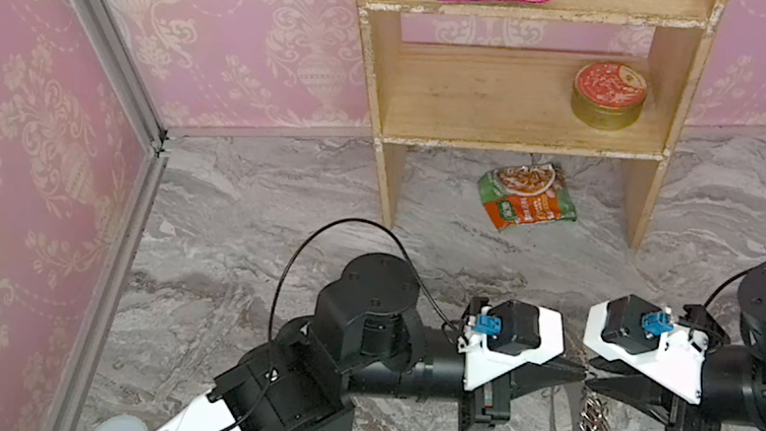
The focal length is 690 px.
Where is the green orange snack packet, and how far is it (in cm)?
(515, 193), 112.1 cm
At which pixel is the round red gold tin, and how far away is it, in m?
(608, 96), 0.930 m
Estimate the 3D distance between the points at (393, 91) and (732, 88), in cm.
61.0
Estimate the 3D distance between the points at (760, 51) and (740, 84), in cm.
7.0
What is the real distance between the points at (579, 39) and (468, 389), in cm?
74.3
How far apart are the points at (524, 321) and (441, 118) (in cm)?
53.0
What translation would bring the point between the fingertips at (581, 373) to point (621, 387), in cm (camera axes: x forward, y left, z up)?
-4.9, -2.2, 0.2
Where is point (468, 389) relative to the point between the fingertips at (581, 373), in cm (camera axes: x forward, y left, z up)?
-4.2, 9.6, -0.2
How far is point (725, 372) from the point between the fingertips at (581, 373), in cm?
13.1
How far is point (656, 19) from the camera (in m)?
0.756
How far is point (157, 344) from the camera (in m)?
0.973
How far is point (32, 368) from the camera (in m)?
0.923
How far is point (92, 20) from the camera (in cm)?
105.1
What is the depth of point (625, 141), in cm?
93.0
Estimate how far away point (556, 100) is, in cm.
98.2
